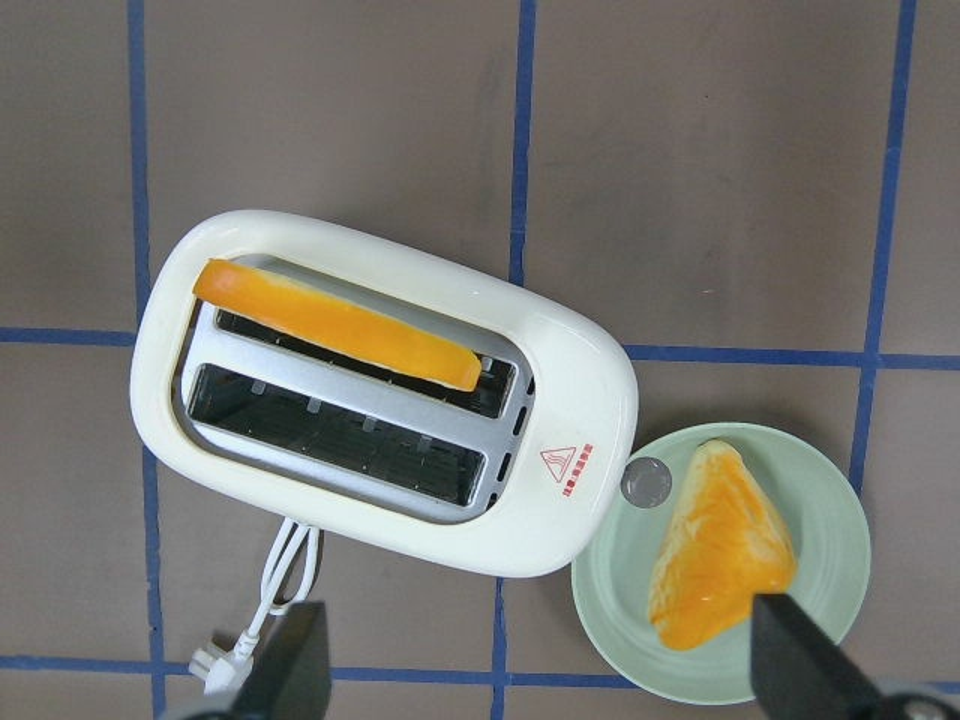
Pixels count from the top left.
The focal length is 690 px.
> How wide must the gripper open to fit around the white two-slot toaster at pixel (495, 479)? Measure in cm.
I'd say 13.0 centimeters.
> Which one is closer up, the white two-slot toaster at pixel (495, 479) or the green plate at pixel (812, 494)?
The white two-slot toaster is in front.
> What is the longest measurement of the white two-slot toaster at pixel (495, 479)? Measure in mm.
I make the white two-slot toaster at pixel (495, 479) about 219 millimeters.
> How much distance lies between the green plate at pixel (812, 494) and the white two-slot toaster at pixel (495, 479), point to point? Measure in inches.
Around 10.7 inches, point to point.
